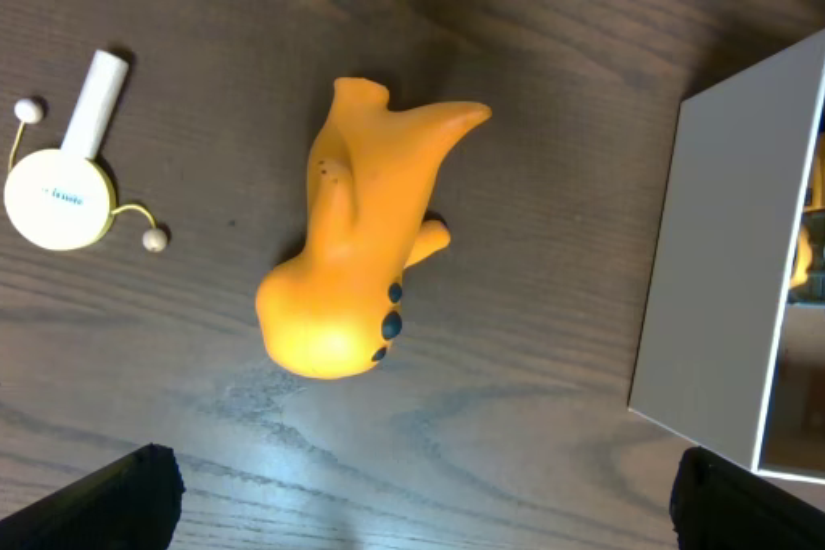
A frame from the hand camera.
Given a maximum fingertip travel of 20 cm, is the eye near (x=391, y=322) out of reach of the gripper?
No.
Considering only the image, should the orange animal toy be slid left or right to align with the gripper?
right
